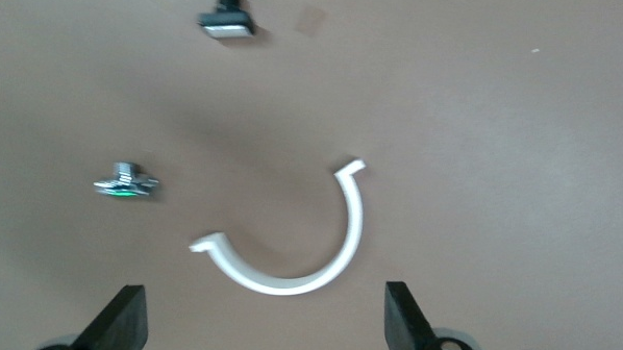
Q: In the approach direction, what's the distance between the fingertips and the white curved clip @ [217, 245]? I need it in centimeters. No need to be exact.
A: Something like 25 centimeters.
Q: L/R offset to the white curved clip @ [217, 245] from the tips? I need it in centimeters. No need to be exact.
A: About 7 centimeters left.
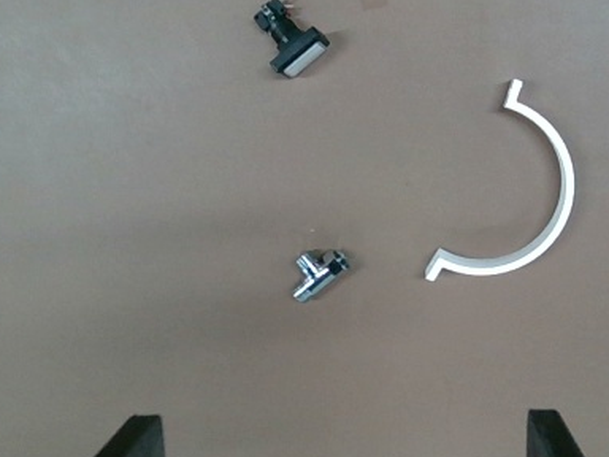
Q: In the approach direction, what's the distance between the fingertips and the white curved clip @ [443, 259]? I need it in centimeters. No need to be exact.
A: Something like 39 centimeters.
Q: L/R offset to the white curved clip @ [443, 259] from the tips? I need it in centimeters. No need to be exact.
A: About 6 centimeters right.
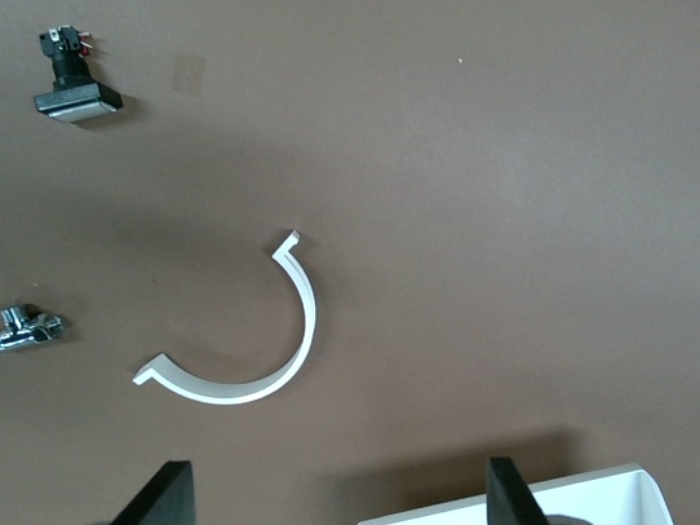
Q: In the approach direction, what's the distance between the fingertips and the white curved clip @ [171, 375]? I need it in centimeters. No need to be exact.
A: Something like 28 centimeters.
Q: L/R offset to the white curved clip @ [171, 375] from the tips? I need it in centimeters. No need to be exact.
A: About 17 centimeters left.
